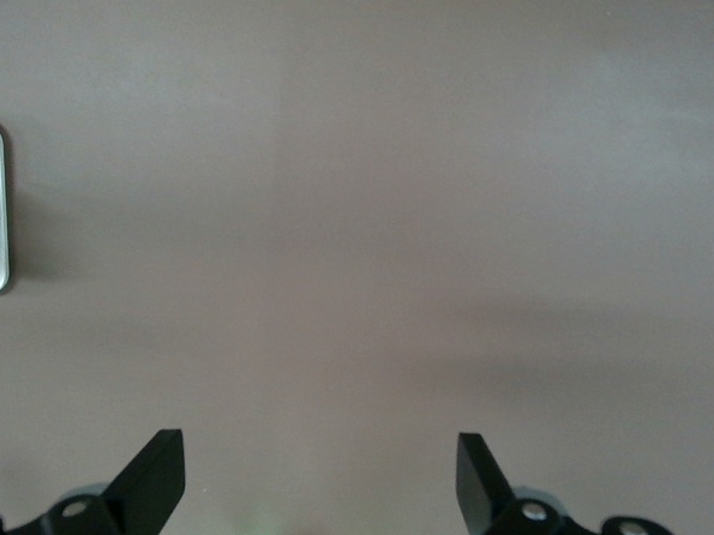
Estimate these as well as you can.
camera to the surface at 553,419 distance pls
Answer in cm.
61.4
Can you estimate how far the surface at 486,413 is from the surface at 255,502 in cm?
34.4
Where along the depth axis is the surface at 534,11, counting from the camera in cm?
51.7
In this photo, does the surface at 705,275 lie less than 30 centimetres from the point the shot was taken from? (Y/N)
N.
So how far away from us is the surface at 255,502 in this picture in cm?
64.1
how about the surface at 79,108, is it farther than 40 centimetres from the camera
(Y/N)
Y.
Compute the depth of the surface at 486,413 in camera coordinates. Answer in cm.
61.3
Does the surface at 621,31 sit beyond the 20 centimetres mark from the camera? (Y/N)
Y.
